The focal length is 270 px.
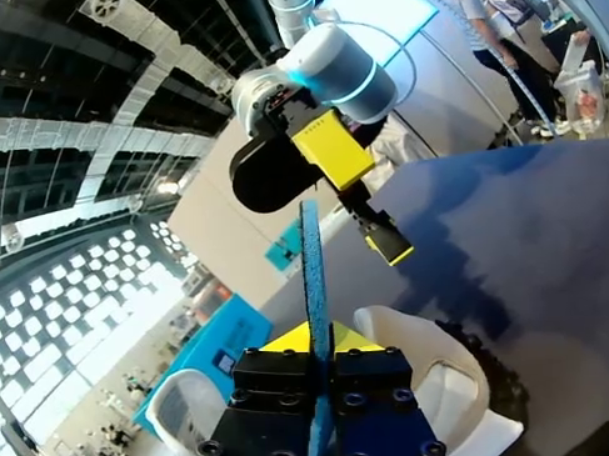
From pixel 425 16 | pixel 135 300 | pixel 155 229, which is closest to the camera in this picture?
pixel 425 16

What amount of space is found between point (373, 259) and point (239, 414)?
461 mm

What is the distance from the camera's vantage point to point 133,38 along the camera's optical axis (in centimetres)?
268.2

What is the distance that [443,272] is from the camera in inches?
10.92

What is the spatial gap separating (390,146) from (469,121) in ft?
3.680

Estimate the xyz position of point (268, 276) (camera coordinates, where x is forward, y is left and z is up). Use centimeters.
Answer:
(256.0, 35.9, -47.9)

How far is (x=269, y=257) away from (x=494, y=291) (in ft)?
5.265

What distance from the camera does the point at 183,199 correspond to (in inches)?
98.09

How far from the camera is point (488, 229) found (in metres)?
0.253

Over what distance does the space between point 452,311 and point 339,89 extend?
31.3 centimetres

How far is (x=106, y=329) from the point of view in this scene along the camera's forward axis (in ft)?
16.359

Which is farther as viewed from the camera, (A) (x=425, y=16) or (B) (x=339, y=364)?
(A) (x=425, y=16)

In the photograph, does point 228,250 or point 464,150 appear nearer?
point 464,150

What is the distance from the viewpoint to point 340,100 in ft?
1.150

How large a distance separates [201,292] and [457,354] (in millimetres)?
4565

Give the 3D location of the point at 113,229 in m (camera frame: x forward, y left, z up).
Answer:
(6.287, 5.631, -0.070)

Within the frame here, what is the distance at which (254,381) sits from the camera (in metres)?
0.072

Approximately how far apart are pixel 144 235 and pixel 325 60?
795.6cm

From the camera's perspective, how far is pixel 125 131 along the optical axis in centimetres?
423.1

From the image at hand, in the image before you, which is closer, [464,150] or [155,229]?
[464,150]

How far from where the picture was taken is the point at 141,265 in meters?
6.355

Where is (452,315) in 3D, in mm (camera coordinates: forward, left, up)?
(216, -140, -85)

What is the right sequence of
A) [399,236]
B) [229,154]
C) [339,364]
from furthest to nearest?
[229,154]
[399,236]
[339,364]
